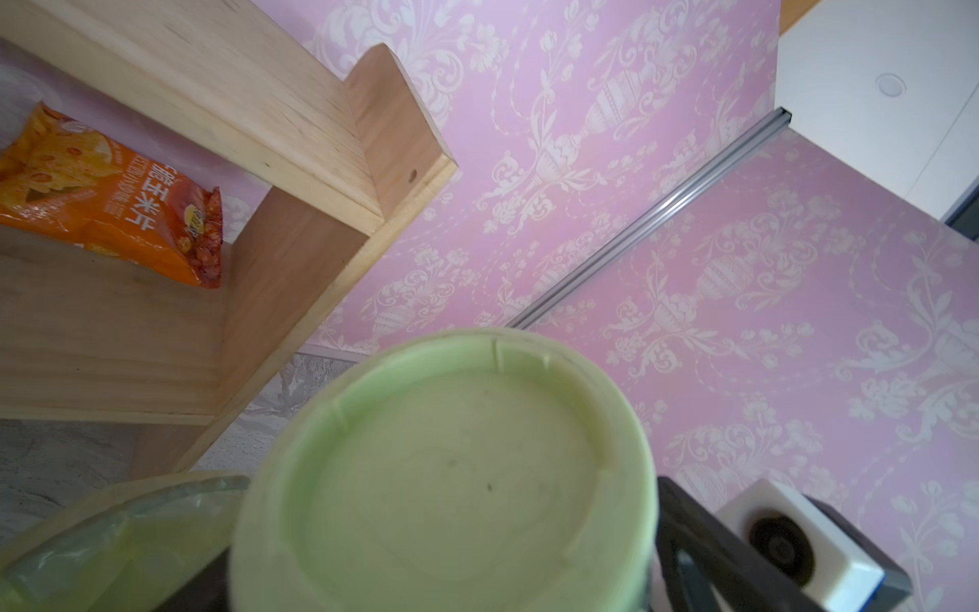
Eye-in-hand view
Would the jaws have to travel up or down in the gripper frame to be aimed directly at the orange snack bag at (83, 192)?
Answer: Shift up.
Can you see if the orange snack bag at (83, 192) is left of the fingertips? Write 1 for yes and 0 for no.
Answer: 1
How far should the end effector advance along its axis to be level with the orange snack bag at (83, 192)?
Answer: 20 cm in the pointing direction.
